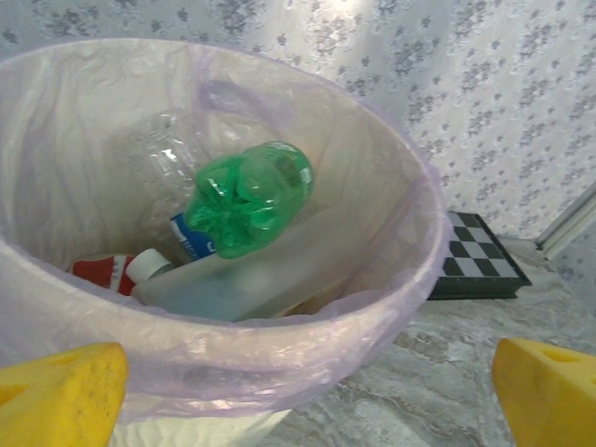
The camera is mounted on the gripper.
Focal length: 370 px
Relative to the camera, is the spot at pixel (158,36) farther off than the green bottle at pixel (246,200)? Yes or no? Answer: yes
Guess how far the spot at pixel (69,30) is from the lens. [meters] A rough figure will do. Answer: 0.40 m
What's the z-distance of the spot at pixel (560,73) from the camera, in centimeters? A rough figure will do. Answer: 55 cm
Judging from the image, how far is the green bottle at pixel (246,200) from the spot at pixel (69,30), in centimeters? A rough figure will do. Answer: 36 cm
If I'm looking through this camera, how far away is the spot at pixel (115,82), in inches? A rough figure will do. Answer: 11 in
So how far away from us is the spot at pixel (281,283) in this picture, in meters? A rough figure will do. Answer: 0.25 m
